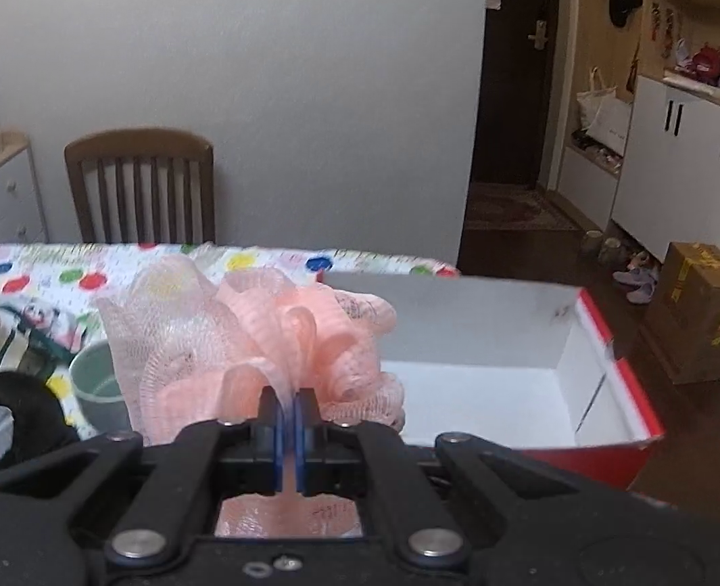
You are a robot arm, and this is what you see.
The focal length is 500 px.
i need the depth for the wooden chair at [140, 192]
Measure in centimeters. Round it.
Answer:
I'd say 129 cm.
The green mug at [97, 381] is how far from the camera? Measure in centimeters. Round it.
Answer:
Estimated at 42 cm.
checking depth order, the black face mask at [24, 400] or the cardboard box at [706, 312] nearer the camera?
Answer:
The black face mask is closer to the camera.
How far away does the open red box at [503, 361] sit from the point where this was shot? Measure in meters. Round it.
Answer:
0.54 m.
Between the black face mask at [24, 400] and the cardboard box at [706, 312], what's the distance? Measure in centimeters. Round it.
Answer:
Just about 188 cm.
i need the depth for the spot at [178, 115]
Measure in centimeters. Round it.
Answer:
Its depth is about 123 cm.
